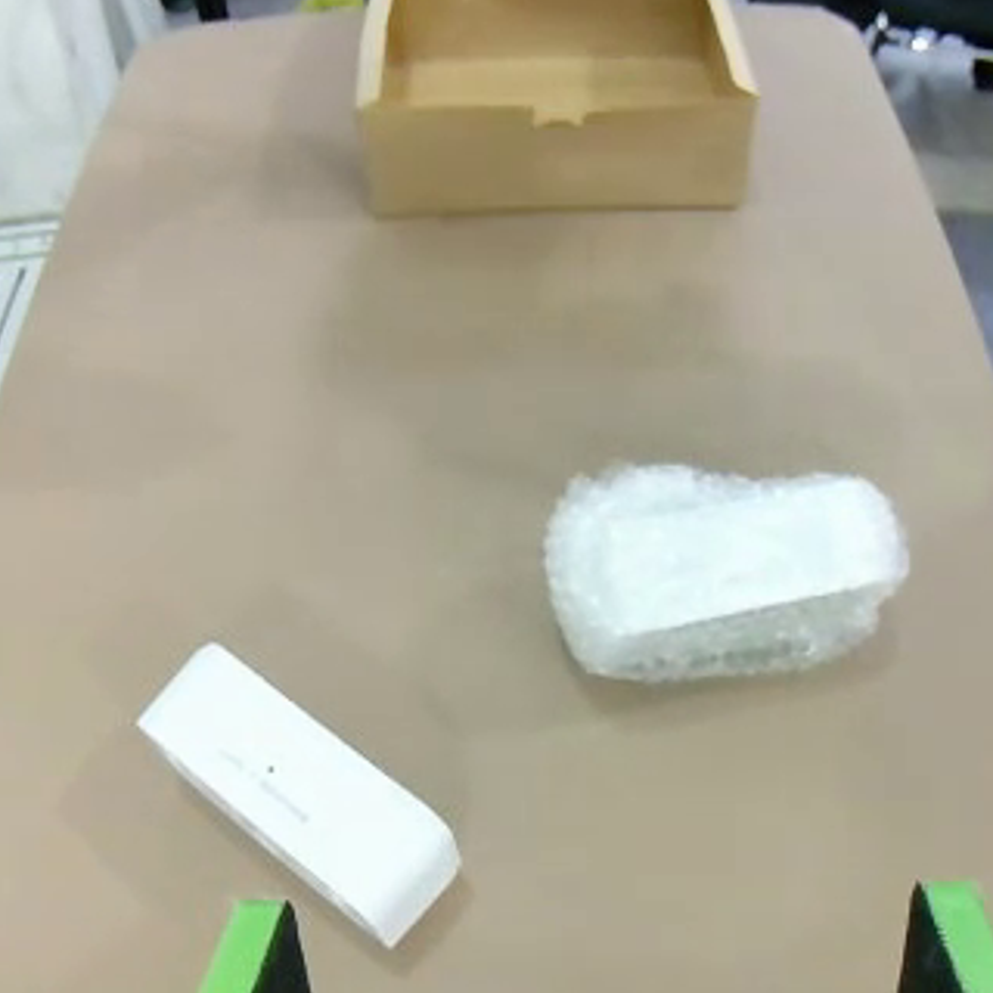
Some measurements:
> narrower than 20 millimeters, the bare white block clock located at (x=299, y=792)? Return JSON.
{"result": false}
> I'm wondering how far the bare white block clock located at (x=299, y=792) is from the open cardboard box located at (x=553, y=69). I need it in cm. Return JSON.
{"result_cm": 60.4}
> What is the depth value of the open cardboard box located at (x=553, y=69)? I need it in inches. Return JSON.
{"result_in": 30.9}
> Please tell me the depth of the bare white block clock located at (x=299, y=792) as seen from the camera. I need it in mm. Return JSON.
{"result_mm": 417}
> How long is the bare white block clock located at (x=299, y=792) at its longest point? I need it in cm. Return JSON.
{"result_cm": 13.9}
